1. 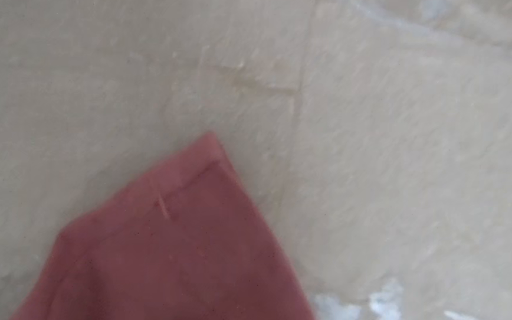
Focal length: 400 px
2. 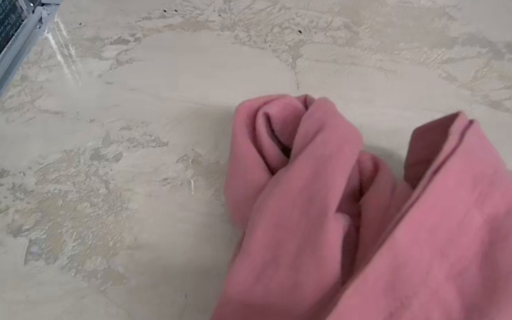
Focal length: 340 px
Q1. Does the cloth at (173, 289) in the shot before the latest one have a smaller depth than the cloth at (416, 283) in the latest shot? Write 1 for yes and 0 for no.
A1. 1

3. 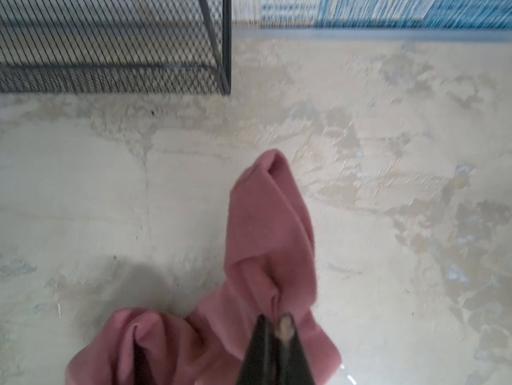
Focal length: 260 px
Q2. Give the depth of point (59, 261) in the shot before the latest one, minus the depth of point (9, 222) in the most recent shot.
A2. -7.3 centimetres

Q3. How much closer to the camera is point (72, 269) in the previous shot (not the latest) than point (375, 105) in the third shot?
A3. 7.5 centimetres

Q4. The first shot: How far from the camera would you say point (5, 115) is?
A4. about 9.1 centimetres

